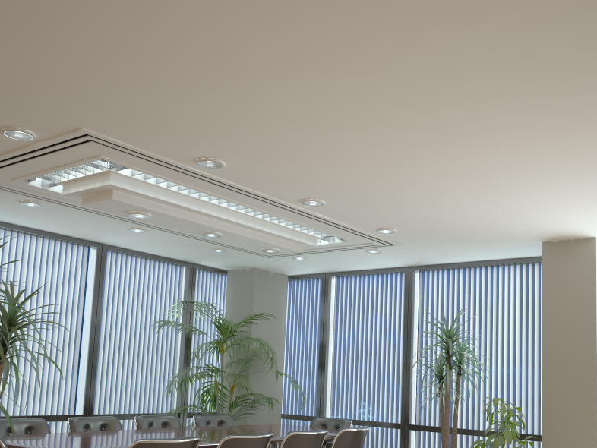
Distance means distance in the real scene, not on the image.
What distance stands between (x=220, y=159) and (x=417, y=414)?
215 inches

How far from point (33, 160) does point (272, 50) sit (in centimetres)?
289

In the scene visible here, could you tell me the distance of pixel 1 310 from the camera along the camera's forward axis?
332cm

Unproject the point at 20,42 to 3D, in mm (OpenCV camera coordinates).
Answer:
(-1449, -937, 3708)

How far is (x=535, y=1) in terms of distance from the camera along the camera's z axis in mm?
3020

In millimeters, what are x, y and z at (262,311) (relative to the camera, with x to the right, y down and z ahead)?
(-565, 1374, 10442)

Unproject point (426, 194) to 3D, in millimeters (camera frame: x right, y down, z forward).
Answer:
(1145, -266, 6003)

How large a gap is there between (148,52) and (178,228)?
11.5 feet

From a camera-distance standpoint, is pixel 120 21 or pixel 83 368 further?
pixel 83 368

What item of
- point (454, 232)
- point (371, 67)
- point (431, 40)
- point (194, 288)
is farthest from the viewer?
point (194, 288)

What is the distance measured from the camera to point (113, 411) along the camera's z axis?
9.08 m

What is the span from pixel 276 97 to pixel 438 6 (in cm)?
133

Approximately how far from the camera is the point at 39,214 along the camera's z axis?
7.61m

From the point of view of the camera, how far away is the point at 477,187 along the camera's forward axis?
18.8 ft

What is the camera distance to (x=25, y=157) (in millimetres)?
5577

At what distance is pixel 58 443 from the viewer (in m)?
5.44

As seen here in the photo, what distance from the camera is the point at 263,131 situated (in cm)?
475

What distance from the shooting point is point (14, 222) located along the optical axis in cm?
807

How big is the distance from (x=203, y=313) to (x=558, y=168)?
5.99 metres

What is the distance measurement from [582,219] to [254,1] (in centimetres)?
466

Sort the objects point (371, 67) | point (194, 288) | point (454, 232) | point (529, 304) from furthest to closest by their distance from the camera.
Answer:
point (194, 288) → point (529, 304) → point (454, 232) → point (371, 67)

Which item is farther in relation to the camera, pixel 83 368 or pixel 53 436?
pixel 83 368

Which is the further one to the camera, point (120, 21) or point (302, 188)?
point (302, 188)
